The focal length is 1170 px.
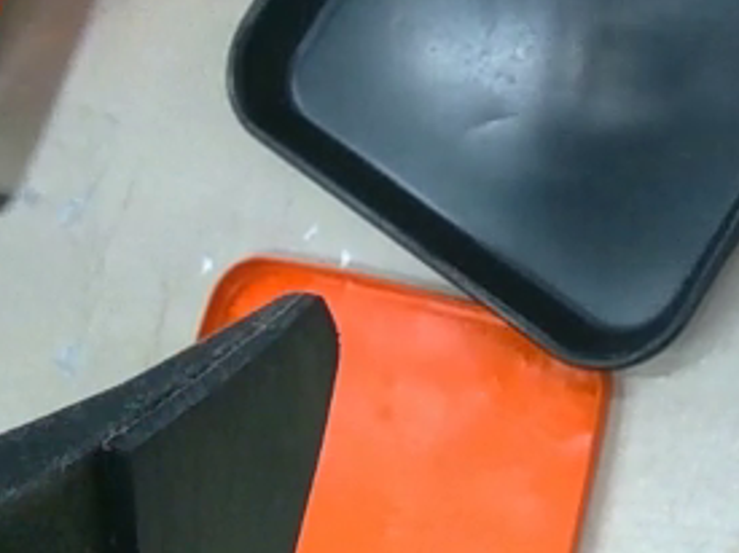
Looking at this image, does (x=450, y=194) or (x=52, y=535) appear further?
(x=450, y=194)

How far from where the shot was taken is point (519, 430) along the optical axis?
0.45 m

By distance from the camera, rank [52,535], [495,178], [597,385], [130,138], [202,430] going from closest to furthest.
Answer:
[52,535]
[202,430]
[597,385]
[495,178]
[130,138]

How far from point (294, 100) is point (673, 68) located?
176 mm

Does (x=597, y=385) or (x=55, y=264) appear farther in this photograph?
(x=55, y=264)

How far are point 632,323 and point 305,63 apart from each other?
0.20 metres

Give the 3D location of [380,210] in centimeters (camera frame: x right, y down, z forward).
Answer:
(0.6, -2.6, 47.8)

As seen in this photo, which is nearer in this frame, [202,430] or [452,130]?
[202,430]

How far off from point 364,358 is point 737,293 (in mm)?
157

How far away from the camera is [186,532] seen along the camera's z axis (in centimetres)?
11.5

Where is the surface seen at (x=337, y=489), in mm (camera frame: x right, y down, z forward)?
(-10, 85, 490)

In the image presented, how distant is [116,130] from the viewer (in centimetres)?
59.0

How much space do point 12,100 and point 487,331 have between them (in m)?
0.19

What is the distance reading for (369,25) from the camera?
518 mm

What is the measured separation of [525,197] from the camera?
464 mm

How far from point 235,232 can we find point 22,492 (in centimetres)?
45.1

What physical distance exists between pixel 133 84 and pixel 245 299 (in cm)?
13.0

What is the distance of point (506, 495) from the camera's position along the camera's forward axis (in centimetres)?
44.7

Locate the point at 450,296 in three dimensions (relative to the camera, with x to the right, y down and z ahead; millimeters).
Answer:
(33, 8, 474)

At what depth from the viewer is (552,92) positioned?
46.3cm

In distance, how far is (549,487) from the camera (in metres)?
0.44

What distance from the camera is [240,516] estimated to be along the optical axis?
0.13 metres

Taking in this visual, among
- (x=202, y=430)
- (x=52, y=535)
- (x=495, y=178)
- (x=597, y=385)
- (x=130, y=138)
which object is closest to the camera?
(x=52, y=535)
